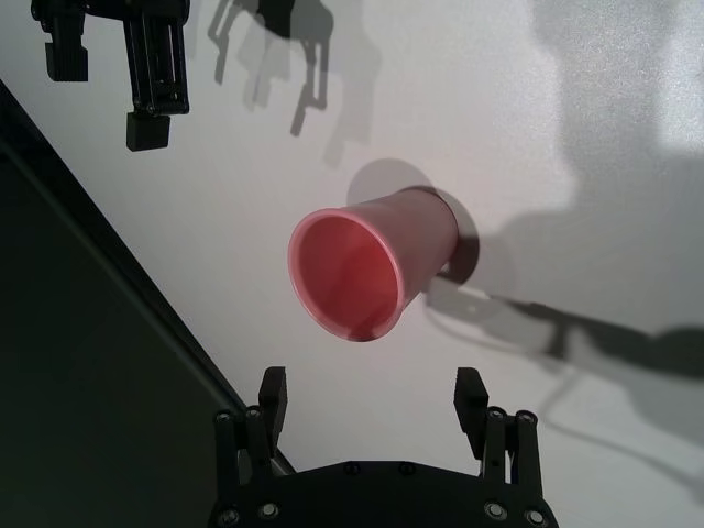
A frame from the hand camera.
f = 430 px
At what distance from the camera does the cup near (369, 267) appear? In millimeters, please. 260 millimeters
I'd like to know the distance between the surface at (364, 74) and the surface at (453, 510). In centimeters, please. 23.2 centimeters
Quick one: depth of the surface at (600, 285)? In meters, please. 0.217 meters
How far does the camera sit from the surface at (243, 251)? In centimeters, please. 38.1 centimeters
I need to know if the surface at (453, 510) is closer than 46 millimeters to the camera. nope
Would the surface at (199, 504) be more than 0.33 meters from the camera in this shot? yep
